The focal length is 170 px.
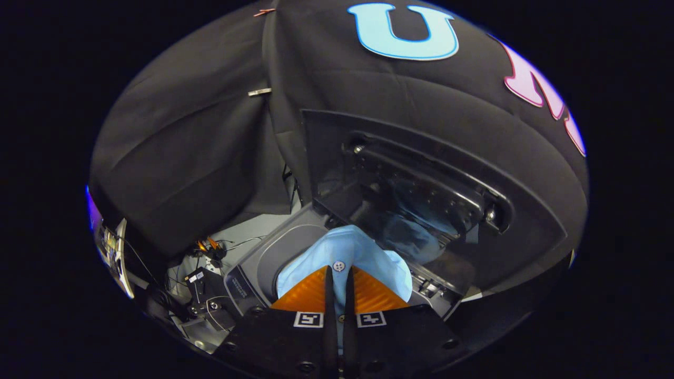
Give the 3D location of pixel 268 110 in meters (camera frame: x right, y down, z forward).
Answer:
(-0.363, -0.492, 0.702)

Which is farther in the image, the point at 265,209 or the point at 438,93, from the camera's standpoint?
the point at 265,209

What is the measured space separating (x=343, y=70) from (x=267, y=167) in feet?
2.33

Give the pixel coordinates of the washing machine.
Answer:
[274, 252]

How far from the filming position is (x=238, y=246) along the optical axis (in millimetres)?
894

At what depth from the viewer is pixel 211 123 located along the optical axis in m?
0.56

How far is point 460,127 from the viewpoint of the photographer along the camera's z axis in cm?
33.4

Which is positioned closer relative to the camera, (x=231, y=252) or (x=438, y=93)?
(x=438, y=93)

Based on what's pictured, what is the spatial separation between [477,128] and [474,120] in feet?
0.09

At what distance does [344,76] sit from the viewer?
17.39 inches

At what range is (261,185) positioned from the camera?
960 mm

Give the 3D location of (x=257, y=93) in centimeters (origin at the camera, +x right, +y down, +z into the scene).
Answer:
(-39.9, -55.7, 59.9)

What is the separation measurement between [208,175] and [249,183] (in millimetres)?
263

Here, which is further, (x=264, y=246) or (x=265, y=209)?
(x=265, y=209)

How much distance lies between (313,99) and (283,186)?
63.4cm

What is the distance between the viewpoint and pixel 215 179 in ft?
2.42

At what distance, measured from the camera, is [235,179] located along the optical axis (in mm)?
820

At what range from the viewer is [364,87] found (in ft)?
1.42
